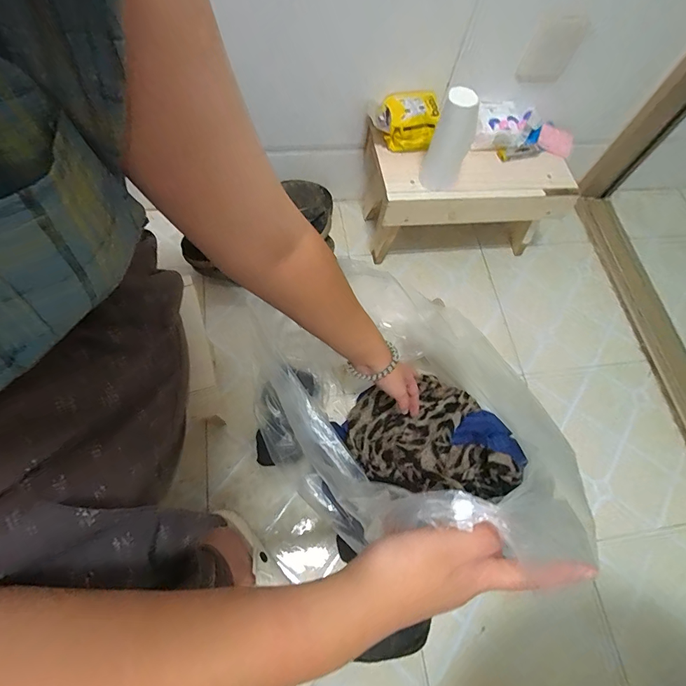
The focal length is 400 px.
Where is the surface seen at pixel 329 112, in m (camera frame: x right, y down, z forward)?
(-0.028, -0.482, 0.842)

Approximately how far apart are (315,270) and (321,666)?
29.0cm

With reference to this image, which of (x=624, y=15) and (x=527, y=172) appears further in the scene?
(x=624, y=15)

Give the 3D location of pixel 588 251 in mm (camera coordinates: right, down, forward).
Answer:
(553, -205, 908)

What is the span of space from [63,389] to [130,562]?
0.129 meters

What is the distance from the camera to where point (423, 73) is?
27.68 inches

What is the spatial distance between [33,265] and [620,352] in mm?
934

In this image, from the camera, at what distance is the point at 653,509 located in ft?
2.286

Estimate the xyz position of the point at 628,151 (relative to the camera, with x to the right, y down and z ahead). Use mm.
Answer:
(615, -411, 870)

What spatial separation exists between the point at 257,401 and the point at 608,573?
63.4 centimetres

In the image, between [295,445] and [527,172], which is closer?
[295,445]

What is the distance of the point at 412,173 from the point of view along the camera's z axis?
0.680 m

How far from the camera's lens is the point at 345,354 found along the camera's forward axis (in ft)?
1.666

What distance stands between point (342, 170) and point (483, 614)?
2.821ft

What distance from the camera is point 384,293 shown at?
1.900 ft

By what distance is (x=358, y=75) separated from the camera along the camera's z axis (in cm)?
78.4

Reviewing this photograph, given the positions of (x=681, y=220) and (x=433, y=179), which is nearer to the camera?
(x=433, y=179)

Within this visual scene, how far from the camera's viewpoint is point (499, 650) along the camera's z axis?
60.1 centimetres

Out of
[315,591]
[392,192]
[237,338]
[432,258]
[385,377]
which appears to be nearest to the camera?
[315,591]

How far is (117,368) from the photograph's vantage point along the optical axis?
11.51 inches

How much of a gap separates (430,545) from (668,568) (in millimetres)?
686

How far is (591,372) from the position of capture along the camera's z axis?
2.606ft

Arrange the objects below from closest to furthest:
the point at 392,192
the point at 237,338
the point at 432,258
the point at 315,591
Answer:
the point at 315,591 < the point at 392,192 < the point at 237,338 < the point at 432,258
